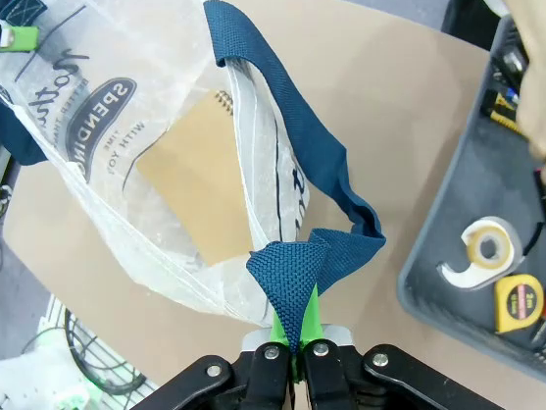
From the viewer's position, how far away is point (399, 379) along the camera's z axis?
0.272ft

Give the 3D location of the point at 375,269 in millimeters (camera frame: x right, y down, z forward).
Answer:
(117, 73, 388)

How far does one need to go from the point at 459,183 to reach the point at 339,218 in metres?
0.15

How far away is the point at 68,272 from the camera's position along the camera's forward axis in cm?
52.4

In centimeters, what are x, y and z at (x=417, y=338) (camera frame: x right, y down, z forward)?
(16.4, 15.1, 36.1)

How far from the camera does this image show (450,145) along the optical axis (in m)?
0.39

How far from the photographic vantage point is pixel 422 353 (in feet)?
1.17

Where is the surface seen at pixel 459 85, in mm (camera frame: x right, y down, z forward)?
(235, -155, 392)

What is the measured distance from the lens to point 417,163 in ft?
1.29

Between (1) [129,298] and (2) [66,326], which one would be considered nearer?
(1) [129,298]

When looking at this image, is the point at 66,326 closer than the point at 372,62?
No

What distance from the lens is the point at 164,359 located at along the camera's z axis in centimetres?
44.9

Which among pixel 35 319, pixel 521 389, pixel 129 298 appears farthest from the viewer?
pixel 35 319

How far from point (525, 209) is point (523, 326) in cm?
13.7

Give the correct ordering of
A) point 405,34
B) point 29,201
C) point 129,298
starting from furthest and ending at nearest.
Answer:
point 29,201
point 129,298
point 405,34

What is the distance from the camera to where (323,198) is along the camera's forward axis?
1.381 ft

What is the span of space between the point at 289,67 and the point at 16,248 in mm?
616

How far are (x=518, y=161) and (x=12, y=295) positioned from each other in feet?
8.96

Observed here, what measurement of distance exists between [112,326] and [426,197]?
0.48 metres

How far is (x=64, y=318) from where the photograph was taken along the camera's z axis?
0.69 meters

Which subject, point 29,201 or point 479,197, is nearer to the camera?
point 479,197

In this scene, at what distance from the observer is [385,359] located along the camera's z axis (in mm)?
91

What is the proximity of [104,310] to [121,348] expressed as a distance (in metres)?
0.07
